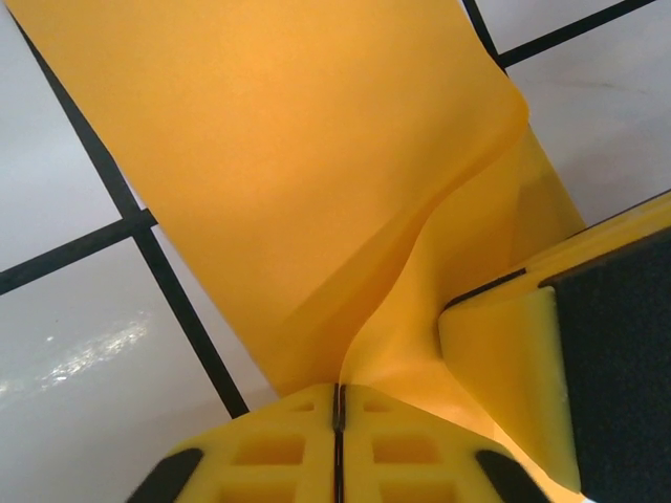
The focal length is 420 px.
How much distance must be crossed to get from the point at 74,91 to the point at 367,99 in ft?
0.21

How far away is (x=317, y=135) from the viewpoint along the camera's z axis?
97 millimetres

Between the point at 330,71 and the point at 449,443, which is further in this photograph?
the point at 330,71

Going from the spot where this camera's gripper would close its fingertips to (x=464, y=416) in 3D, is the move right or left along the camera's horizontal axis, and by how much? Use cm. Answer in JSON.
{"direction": "right", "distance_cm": 3.1}

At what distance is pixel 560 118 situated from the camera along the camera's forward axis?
0.385 ft

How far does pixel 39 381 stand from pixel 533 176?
4.95 inches

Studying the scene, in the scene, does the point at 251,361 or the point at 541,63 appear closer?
the point at 251,361

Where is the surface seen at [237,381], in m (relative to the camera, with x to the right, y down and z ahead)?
(-0.021, 0.028, 0.090)

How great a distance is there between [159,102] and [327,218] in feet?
0.14

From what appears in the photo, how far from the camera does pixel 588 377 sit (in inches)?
2.46

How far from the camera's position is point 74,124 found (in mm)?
83

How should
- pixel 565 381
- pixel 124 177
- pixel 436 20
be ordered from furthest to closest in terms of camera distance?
pixel 436 20, pixel 124 177, pixel 565 381

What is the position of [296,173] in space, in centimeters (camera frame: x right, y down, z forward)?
(-0.9, -1.8, 9.5)

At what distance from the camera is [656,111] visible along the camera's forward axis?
0.419 ft

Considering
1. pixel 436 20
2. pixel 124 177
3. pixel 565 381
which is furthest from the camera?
pixel 436 20

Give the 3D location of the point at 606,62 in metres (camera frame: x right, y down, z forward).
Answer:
(0.082, -0.057, 0.123)

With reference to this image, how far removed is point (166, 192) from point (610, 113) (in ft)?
0.41

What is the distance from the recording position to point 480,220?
4.19 inches

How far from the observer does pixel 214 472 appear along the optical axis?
58 millimetres

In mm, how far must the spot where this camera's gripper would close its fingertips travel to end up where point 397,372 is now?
15

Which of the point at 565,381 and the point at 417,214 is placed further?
the point at 417,214

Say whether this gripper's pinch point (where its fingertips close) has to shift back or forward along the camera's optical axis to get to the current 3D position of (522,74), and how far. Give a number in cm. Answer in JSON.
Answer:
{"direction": "forward", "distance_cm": 2.0}

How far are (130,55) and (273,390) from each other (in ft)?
0.26

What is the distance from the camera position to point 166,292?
8.7cm

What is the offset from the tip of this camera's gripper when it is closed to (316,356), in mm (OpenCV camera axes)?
(-5, -11, 1)

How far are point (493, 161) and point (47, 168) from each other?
103 millimetres

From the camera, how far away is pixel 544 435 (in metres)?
0.07
